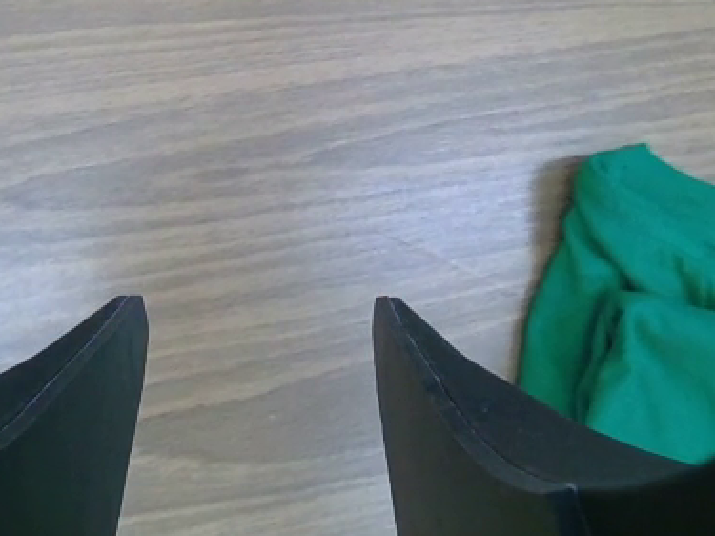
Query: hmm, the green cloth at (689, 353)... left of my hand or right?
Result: right
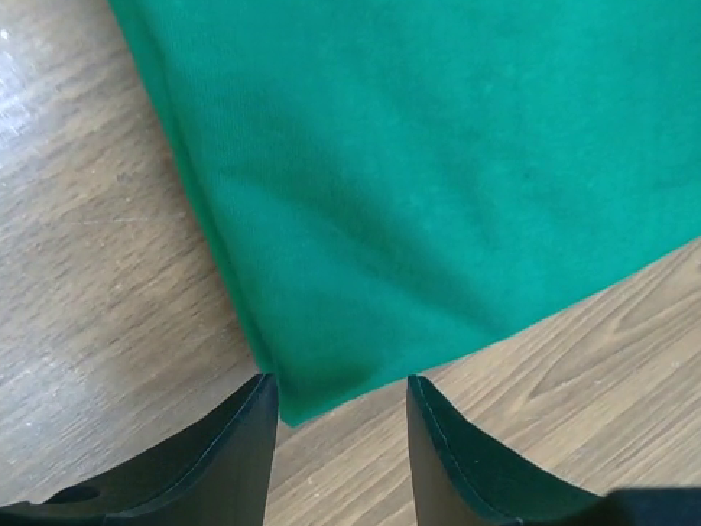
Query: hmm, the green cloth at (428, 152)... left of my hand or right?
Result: right
